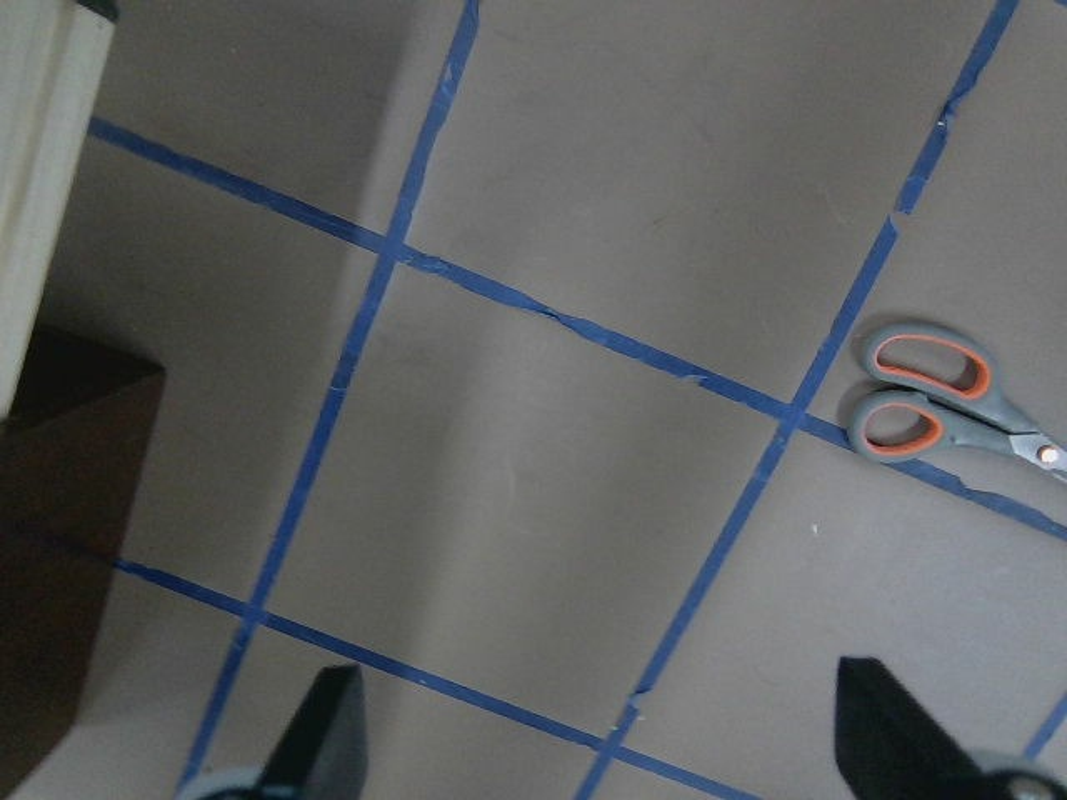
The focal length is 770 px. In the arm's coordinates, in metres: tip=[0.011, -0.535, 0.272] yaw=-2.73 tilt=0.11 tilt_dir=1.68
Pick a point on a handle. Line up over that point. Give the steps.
Handle: at (951, 429)
Going straight down, the gripper lands at: (576, 405)
Offset right in the picture ~ 0.204 m
Offset up in the picture ~ -0.015 m
Picture right, in the arm's axes = (cos(yaw), sin(yaw)) = (cos(-2.73), sin(-2.73)) = (-0.916, -0.400)
Picture up, in the arm's axes = (-sin(yaw), cos(yaw)) = (0.400, -0.916)
Move = offset right * picture right + offset up * picture up = 0.204 * (-0.916, -0.400) + (-0.015) * (0.400, -0.916) = (-0.193, -0.068) m
Target = tip + move = (0.011, -0.535) + (-0.193, -0.068) = (-0.182, -0.603) m
Length of the move = sqrt((-0.193)**2 + (-0.068)**2) = 0.205 m
Already lined up (within 0.02 m)? 0.205 >= 0.02, so no
